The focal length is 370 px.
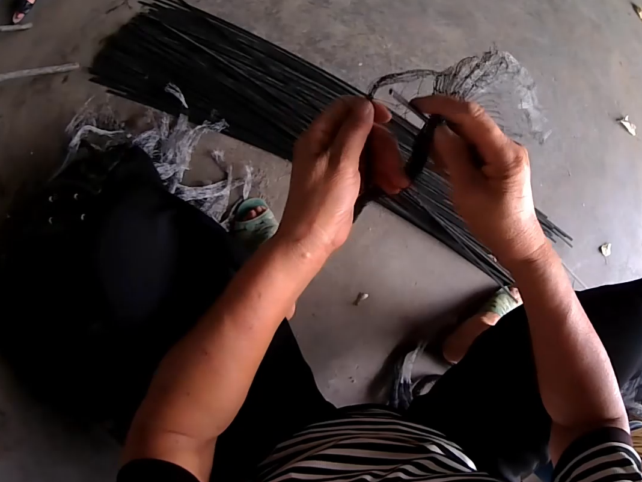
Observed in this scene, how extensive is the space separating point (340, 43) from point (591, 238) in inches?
30.69

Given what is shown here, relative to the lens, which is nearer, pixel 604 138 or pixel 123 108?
pixel 123 108

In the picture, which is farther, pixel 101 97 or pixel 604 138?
pixel 604 138

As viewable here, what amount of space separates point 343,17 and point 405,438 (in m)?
0.842

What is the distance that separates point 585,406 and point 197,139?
756 millimetres

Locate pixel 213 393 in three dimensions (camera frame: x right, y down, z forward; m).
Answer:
(-0.089, 0.121, 0.272)

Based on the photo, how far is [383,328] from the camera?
0.717 metres

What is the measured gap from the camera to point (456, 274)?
0.748m

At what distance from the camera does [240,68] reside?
71.9 centimetres

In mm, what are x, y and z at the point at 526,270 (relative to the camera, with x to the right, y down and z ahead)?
(155, 22, 251)

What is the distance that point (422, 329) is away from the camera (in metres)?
0.717

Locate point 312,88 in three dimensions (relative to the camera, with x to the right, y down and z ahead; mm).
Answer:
(-24, -319, 733)

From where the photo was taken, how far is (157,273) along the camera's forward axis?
276 millimetres

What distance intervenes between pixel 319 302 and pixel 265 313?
1.452 feet

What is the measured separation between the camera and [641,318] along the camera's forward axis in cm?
29.2

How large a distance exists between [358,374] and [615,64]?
1.223m

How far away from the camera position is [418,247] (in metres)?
0.744

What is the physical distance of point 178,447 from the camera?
24.6cm

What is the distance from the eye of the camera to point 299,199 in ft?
0.862

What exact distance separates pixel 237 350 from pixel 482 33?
93.0 cm
